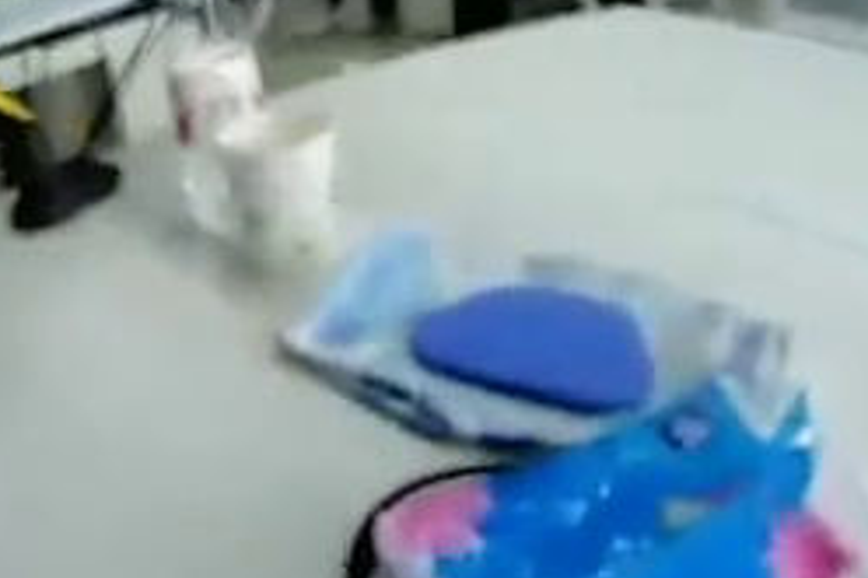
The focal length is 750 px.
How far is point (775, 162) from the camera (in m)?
0.518
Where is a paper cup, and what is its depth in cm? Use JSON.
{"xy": [274, 155], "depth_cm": 36.2}
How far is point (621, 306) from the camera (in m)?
0.340
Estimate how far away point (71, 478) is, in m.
0.281
